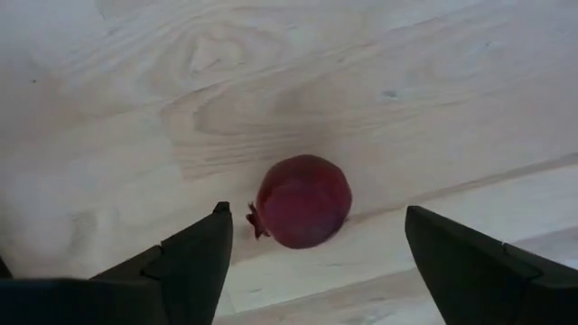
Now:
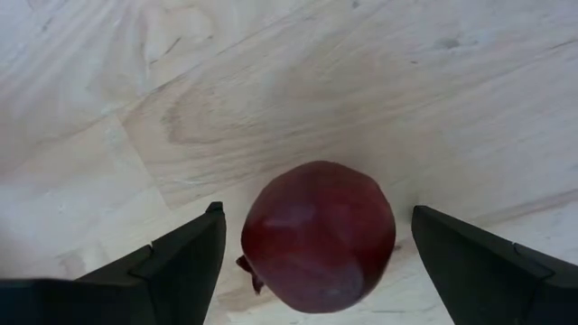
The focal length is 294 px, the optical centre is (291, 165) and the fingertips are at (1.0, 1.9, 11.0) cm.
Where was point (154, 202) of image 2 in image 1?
[174, 175]
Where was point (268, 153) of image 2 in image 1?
[268, 147]
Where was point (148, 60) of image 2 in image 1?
[192, 70]
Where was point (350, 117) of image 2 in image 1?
[326, 129]
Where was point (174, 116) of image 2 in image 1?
[203, 112]
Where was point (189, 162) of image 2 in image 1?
[208, 147]
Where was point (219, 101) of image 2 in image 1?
[238, 107]
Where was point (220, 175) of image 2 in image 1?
[230, 159]
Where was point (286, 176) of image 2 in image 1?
[285, 161]
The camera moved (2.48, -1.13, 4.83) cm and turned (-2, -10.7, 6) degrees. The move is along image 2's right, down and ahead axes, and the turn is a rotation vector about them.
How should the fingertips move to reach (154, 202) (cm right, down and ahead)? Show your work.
In image 1: (174, 175)
Lens distortion: small
Without the rotation = (174, 175) rotated by (2, 10.7, -6) degrees = (235, 173)
Parallax in x = 235 - 154 = 81 px
Pixels from centre = 235 - 291 = -56 px
Depth = (focal length · move right - pixels from centre · move ahead) / parallax = (294 · 2.48 - (-56) · 4.83) / 81 = (729.12 - (-270.48)) / 81 = 999.6 / 81 = 12.3 cm
Right of the camera = (x - centre x) · depth / focal length = (154 - 291) · 12.3 / 294 = -5.7 cm
Down from the camera = (y - centre y) · depth / focal length = (202 - 165) · 12.3 / 294 = 1.5 cm
From the fingertips = (right, down, depth) - fingertips = (-5.7, 1.5, 12.3) - (1.0, 1.9, 11.0) = (-6.7, -0.4, 1.3) cm
Between the fingers? no
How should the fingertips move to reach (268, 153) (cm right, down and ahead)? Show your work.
In image 1: (268, 147)
Lens distortion: small
Without the rotation = (268, 147) rotated by (2, 10.7, -6) degrees = (321, 136)
Parallax in x = 321 - 268 = 53 px
Pixels from centre = 321 - 291 = 30 px
Depth = (focal length · move right - pixels from centre · move ahead) / parallax = (294 · 2.48 - 30 · 4.83) / 53 = (729.12 - 144.9) / 53 = 584.22 / 53 = 11.0 cm
Right of the camera = (x - centre x) · depth / focal length = (268 - 291) · 11.0 / 294 = -0.9 cm
Down from the camera = (y - centre y) · depth / focal length = (153 - 165) · 11.0 / 294 = -0.4 cm
From the fingertips = (right, down, depth) - fingertips = (-0.9, -0.4, 11.0) - (1.0, 1.9, 11.0) = (-1.9, -2.3, 0.0) cm
Between the fingers? no
